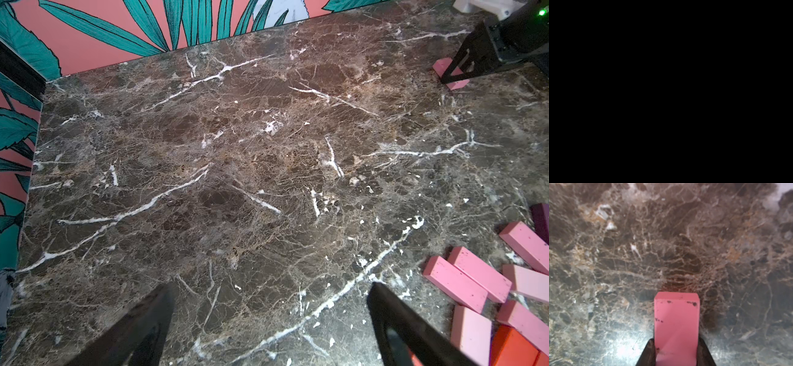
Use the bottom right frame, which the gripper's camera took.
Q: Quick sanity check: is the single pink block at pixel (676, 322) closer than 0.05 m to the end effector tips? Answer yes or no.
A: Yes
